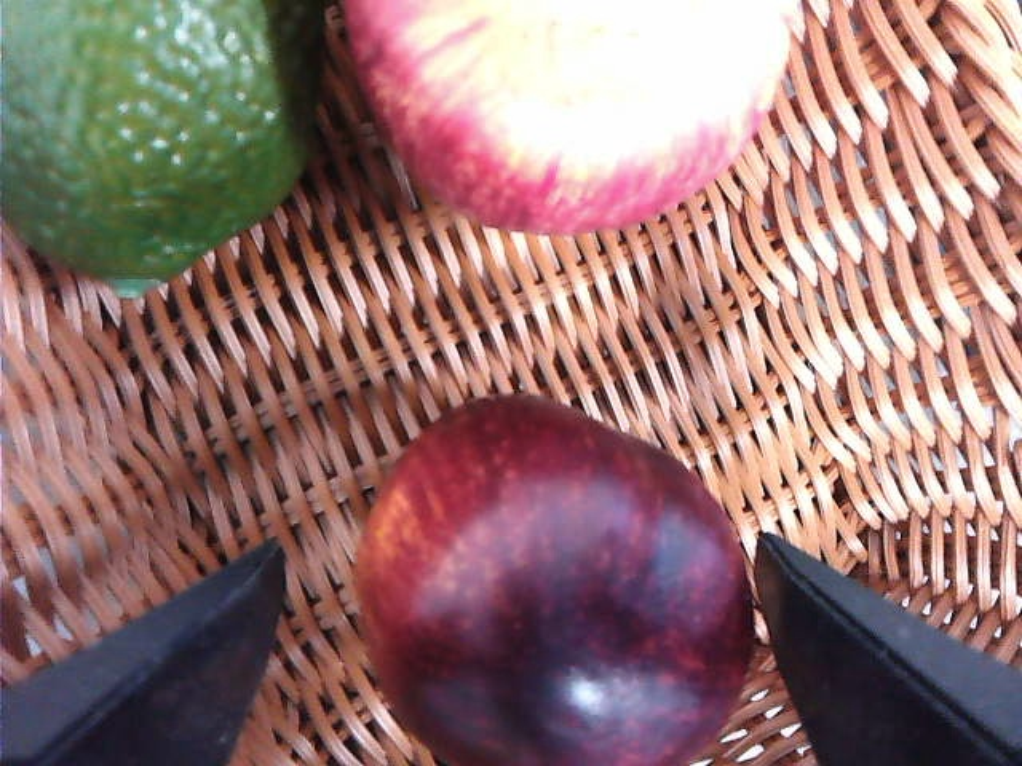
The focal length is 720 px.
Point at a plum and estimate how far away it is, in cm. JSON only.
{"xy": [551, 589], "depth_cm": 9.8}
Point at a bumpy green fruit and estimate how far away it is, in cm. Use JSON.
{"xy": [144, 138], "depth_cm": 10.4}
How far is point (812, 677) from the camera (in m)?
0.10
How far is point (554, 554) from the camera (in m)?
0.10
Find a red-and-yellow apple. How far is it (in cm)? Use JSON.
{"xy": [574, 104], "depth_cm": 9.5}
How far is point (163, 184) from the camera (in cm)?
10.9
